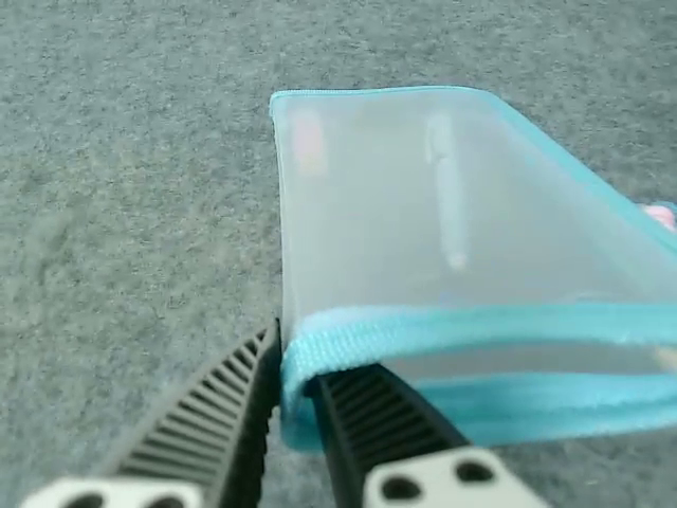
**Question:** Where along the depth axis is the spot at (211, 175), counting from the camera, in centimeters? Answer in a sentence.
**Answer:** Seen from the camera, the spot at (211, 175) lies at a depth of 24.8 cm.

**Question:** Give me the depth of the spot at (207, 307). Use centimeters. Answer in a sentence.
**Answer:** The z-distance from the camera to the spot at (207, 307) is 21.4 cm.

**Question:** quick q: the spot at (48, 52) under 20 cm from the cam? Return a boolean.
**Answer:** false

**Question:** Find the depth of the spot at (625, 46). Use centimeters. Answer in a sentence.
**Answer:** Seen from the camera, the spot at (625, 46) lies at a depth of 27.9 cm.

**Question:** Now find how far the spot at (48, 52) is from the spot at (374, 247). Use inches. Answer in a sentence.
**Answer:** The direct distance between the spot at (374, 247) and the spot at (48, 52) works out to 9.9 in.

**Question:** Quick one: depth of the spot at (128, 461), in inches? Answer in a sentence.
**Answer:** Along the camera's viewing axis, the spot at (128, 461) is 3.1 in out.

